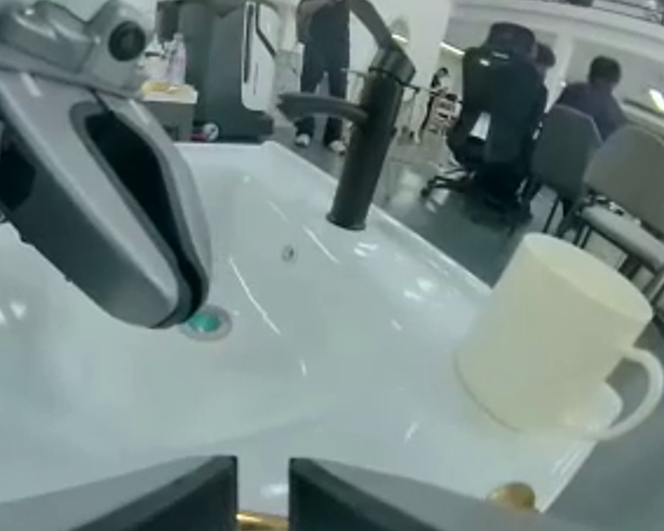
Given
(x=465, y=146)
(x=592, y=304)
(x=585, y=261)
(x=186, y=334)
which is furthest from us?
(x=465, y=146)

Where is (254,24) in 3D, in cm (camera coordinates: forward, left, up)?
(212.7, 47.9, 167.6)

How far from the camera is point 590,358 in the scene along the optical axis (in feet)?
0.52

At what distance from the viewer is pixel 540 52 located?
1819 millimetres

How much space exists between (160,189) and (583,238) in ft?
7.28

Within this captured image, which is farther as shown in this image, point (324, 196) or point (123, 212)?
point (324, 196)

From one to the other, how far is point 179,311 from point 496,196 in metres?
2.79

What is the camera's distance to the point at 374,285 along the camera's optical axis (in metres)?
0.31

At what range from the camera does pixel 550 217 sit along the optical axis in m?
2.37

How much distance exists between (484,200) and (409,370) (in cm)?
264.2

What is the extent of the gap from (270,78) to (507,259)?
2032mm

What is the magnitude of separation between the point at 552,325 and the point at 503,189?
8.796 ft

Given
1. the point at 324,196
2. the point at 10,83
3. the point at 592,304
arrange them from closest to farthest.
the point at 10,83 → the point at 592,304 → the point at 324,196

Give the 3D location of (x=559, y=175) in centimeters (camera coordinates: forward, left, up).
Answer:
(179.6, -125.8, 49.3)

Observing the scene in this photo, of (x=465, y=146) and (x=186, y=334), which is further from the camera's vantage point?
(x=465, y=146)

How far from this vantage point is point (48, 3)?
0.289ft

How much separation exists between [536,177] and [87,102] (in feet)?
7.60

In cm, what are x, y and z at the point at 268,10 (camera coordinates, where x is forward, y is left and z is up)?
(215.7, 38.5, 181.0)

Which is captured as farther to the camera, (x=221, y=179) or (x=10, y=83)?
(x=221, y=179)

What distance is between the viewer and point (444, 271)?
0.34 meters

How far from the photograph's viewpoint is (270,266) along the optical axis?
0.39m

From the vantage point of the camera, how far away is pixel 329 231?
14.70 inches

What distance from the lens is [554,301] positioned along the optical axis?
16.2 cm
